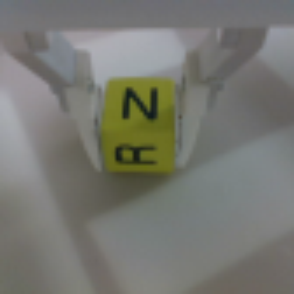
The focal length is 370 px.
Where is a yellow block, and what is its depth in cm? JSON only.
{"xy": [138, 124], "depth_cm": 16.4}
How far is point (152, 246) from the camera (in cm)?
16.2
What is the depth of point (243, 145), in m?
0.195
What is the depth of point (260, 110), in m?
0.210
